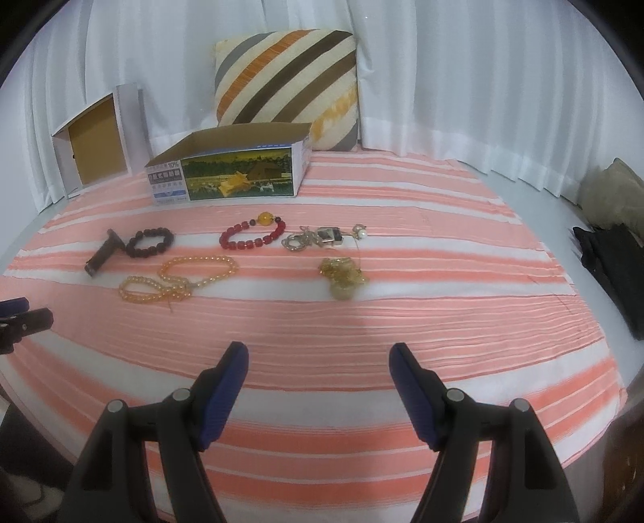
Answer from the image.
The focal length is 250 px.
Euclidean distance the surface at (414, 474) to the surface at (449, 450) = 3.5 inches
camera-to-surface at (498, 126) distance = 18.7 inches
the surface at (164, 239) ↔ the surface at (230, 241) distance = 3.9 inches
the surface at (164, 239) distance from lens = 10.6 inches
the surface at (449, 450) vs the surface at (230, 241) closest = the surface at (449, 450)
camera range to the surface at (370, 291) = 8.5 inches
camera range to the surface at (414, 474) = 4.0 inches
point-to-point distance the surface at (370, 291)–the surface at (379, 388) = 3.6 inches
